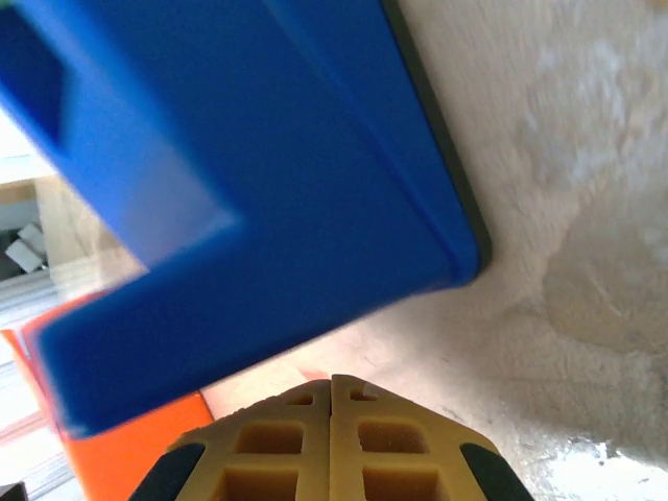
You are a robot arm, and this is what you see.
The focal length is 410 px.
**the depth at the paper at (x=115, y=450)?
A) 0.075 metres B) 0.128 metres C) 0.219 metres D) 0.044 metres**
C)

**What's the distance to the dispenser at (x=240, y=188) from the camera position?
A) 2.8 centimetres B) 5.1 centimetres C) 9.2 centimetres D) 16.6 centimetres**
B)

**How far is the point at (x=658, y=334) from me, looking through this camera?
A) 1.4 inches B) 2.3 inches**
B)

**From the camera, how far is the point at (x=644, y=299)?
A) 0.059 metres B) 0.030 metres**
A)

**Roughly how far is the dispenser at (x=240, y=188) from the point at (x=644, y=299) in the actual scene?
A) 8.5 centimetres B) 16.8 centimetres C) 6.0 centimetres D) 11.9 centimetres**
C)

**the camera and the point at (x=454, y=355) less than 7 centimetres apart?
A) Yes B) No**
B)

